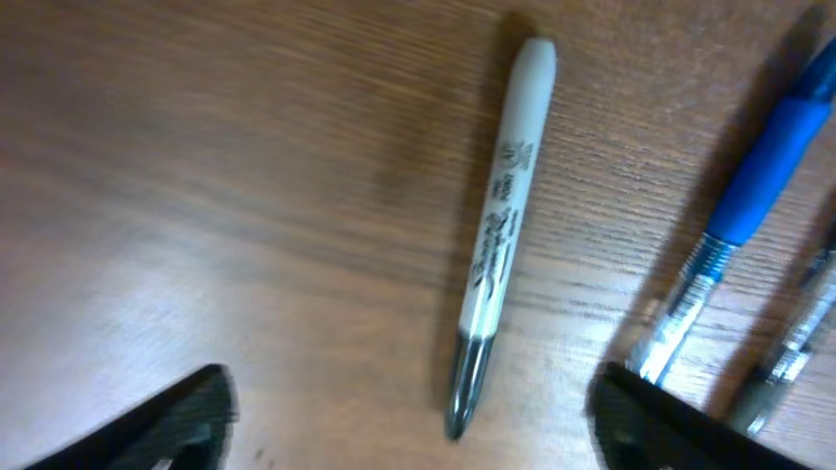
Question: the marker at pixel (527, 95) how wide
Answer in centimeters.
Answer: approx. 1 centimetre

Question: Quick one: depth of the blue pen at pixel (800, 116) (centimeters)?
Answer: approx. 11 centimetres

